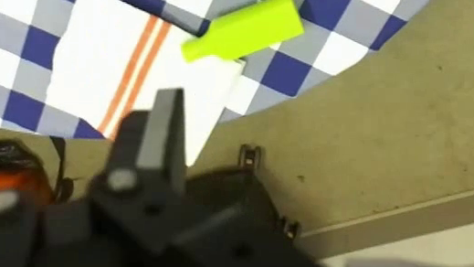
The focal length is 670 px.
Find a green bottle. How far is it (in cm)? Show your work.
Pixel: (253, 28)
Edge pixels: (183, 56), (297, 11)
Size in the image = √((297 - 183)² + (56 - 11)²) = 123 px
Actual size ≈ 12.0 cm
Distance = focal length · actual size / size in the image = 670 · 12.0 / 123 = 65.4 cm
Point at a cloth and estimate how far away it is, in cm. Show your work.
Pixel: (119, 48)
Edge pixels: (60, 43), (219, 117)
Size in the image = √((219 - 60)² + (117 - 43)²) = 175 px
Actual size ≈ 18.0 cm
Distance = focal length · actual size / size in the image = 670 · 18.0 / 175 = 68.9 cm
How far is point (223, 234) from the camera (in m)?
0.094
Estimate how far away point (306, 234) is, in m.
1.753
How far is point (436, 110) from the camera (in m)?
1.548
